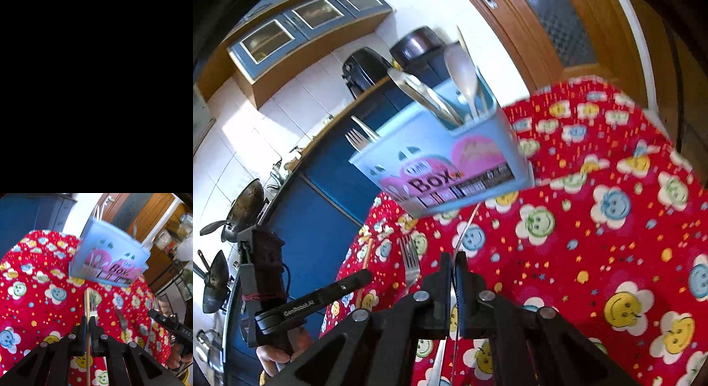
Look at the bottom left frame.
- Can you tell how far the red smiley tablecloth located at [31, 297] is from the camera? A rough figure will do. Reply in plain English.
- I'd say 125 millimetres.
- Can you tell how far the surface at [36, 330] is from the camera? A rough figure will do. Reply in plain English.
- I'd say 103 millimetres.
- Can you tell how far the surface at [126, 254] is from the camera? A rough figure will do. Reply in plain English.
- I'd say 170 millimetres.
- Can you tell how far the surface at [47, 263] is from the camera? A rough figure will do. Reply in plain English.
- I'd say 203 millimetres.
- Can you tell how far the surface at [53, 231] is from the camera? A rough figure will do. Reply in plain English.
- I'd say 849 millimetres.
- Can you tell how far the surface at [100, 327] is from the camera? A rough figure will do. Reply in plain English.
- I'd say 92 millimetres.
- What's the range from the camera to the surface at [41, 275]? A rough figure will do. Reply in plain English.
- Somewhere near 171 millimetres.
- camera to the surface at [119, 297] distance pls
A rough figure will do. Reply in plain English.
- 233 millimetres or so.
